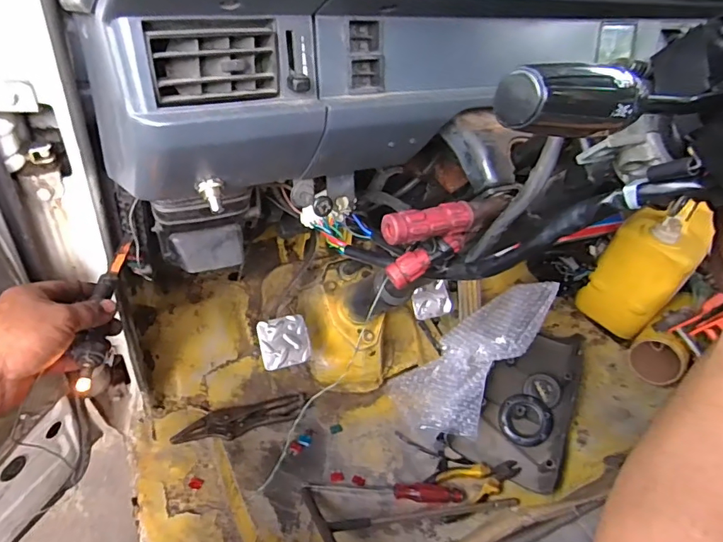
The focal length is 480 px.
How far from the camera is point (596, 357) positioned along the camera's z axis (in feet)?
3.029

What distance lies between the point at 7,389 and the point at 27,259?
7.08 inches

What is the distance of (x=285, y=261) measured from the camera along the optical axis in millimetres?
898

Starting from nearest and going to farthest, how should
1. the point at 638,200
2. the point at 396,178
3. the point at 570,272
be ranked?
the point at 638,200 → the point at 396,178 → the point at 570,272

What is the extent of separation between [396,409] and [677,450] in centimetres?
54.1

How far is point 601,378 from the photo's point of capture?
89.7 cm

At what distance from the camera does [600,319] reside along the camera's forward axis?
1052 millimetres

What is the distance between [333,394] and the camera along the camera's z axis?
0.834 meters

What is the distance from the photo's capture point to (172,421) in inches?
29.99

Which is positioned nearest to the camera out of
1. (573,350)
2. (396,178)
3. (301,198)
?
(301,198)

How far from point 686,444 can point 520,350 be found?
0.419 m

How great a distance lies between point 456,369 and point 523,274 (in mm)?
305

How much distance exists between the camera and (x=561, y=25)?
453 millimetres

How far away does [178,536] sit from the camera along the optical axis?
679mm

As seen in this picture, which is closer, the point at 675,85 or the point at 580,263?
the point at 675,85

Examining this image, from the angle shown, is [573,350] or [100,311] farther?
[573,350]

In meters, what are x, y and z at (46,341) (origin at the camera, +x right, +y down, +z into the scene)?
(-0.251, 0.056, 0.371)

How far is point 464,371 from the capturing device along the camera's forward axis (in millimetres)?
846

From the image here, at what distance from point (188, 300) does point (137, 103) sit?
0.566 metres

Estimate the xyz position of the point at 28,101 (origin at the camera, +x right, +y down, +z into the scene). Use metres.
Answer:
(-0.309, -0.157, 0.432)

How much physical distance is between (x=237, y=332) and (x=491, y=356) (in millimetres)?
427

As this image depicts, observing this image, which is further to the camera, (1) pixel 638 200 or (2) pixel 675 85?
(1) pixel 638 200

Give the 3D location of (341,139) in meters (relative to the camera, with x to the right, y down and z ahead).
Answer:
(-0.016, -0.099, 0.358)
